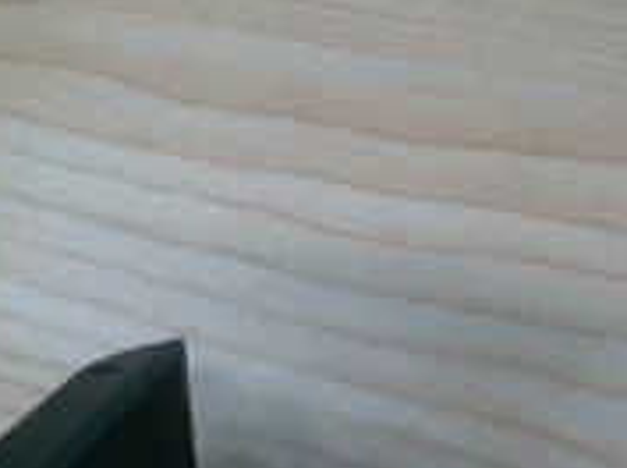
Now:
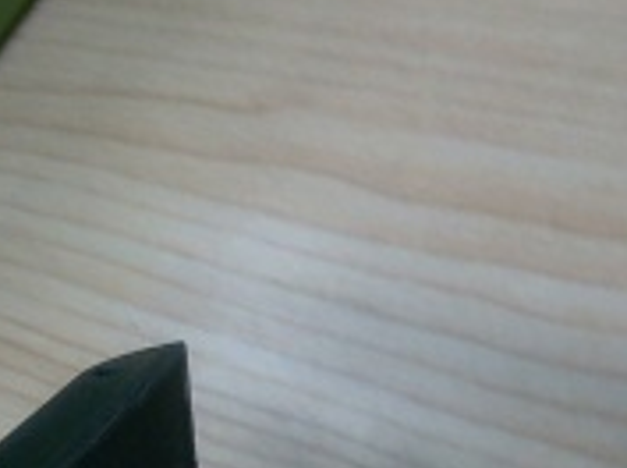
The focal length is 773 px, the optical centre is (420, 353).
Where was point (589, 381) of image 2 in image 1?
[394, 307]
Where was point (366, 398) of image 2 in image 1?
[123, 334]
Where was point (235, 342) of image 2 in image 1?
out of view
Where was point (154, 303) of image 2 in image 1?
out of view
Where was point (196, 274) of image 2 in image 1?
out of view
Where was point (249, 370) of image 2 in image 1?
out of view
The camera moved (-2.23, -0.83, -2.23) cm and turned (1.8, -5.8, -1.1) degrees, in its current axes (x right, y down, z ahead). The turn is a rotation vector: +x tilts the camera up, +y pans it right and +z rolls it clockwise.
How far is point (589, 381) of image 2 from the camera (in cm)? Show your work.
Same point in image 1: (394, 307)
Lens distortion: small
Corrected for the turn = (394, 307) rotated by (-1.8, 5.8, 1.1) degrees = (473, 332)
Shift in x = 473 - 589 = -116 px
Pixels from centre = 473 - 420 = 53 px
Depth = (focal length * move right - pixels from centre * move ahead) / shift = (773 * (-2.23) - 53 * (-2.23)) / (-116) = (-1723.79 - (-118.19)) / (-116) = -1605.6 / (-116) = 13.8 cm
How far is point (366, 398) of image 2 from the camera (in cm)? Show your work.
Same point in image 1: (123, 334)
Lens distortion: small
Corrected for the turn = (123, 334) rotated by (-1.8, 5.8, 1.1) degrees = (210, 354)
Shift in x = 210 - 366 = -156 px
Pixels from centre = 210 - 420 = -210 px
Depth = (focal length * move right - pixels from centre * move ahead) / shift = (773 * (-2.23) - (-210) * (-2.23)) / (-156) = (-1723.79 - 468.3) / (-156) = -2192.09 / (-156) = 14.1 cm
